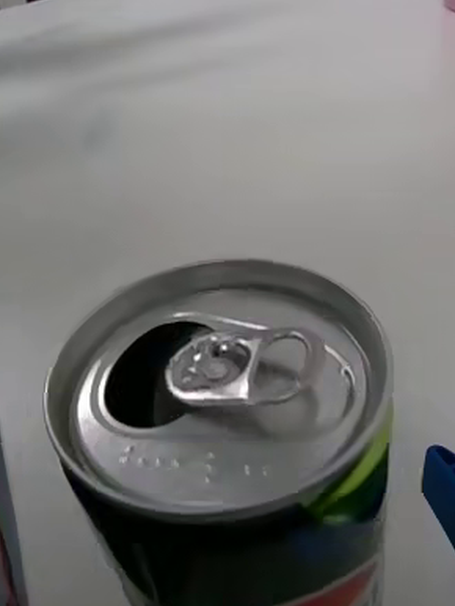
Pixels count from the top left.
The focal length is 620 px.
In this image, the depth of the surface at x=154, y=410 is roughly 9.5 cm.
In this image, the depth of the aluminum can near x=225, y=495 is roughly 7.9 cm.
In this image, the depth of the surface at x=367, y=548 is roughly 9.6 cm.
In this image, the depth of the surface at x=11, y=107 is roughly 50.8 cm.
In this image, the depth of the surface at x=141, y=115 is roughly 45.0 cm.
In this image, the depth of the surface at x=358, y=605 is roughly 10.4 cm.
